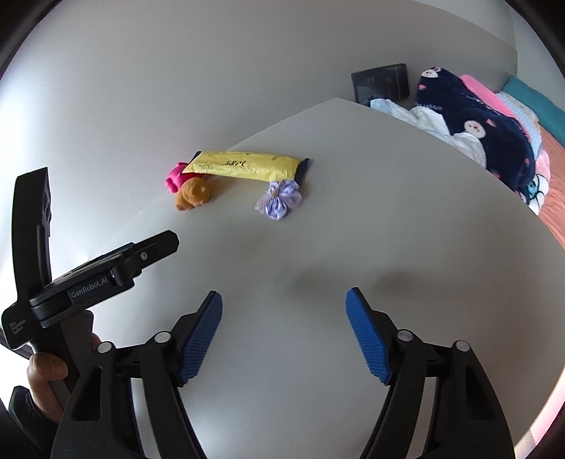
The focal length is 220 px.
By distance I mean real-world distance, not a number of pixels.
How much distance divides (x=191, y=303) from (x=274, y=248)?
89 millimetres

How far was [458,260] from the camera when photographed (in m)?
0.12

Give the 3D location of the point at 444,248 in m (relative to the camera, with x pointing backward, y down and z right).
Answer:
(-0.133, 0.008, 0.124)

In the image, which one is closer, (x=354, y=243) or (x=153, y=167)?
(x=354, y=243)

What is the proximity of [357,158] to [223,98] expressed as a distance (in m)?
0.20

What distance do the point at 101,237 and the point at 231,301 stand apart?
12.31 inches

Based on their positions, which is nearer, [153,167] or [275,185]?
[275,185]

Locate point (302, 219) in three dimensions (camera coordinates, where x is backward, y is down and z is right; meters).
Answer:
(-0.190, -0.016, 0.017)

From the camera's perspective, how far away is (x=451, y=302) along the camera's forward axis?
0.364 feet

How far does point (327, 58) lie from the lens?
26.4 cm

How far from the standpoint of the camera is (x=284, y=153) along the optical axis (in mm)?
258

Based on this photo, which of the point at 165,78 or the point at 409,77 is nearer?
the point at 165,78

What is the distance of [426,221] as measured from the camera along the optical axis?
0.492 feet

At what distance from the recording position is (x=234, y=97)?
0.26 metres

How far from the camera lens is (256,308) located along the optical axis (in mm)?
156

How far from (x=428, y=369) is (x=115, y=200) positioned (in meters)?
0.40

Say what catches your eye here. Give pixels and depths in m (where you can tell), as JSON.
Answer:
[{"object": "long yellow wrapper", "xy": [244, 165], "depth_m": 0.215}, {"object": "dark spotted blanket", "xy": [476, 119]}, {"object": "grey table", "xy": [353, 230], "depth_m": 0.168}, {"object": "brown toy animal", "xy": [193, 193], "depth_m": 0.227}, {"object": "pink toy", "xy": [175, 178], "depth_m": 0.245}, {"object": "purple scrunchie", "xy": [280, 199], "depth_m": 0.193}]

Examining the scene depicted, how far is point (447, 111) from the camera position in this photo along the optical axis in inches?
10.67
